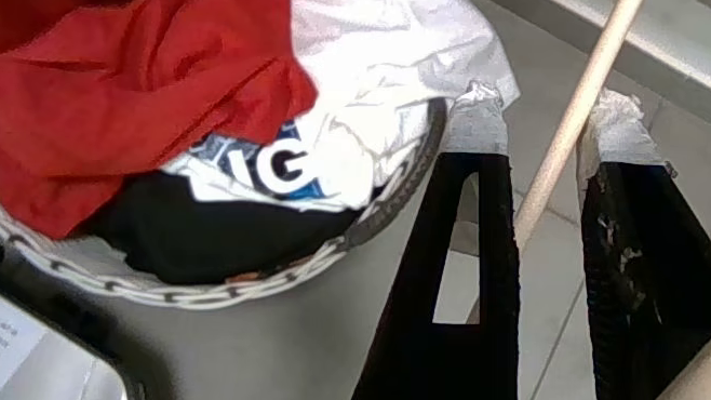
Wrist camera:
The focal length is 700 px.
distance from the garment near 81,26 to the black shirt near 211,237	7.1 in
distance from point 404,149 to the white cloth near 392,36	4.0 in
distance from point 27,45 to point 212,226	7.2 in
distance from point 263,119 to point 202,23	3.3 in
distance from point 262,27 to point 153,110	4.0 in
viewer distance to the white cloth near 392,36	22.5 in
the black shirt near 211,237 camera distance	22.9 in
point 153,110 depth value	20.8 in
